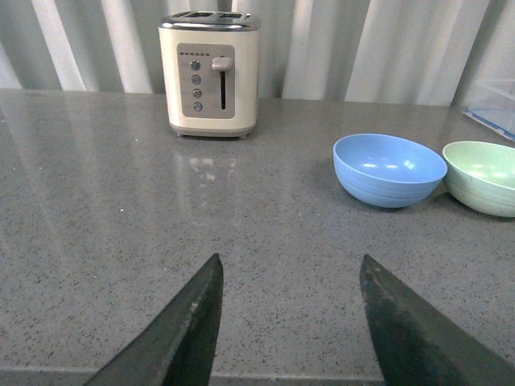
Relative to my fingers, the blue bowl @ (387, 170) is on my right.
The off-center distance of the green bowl @ (487, 197) from the gripper centerline is 249mm right.
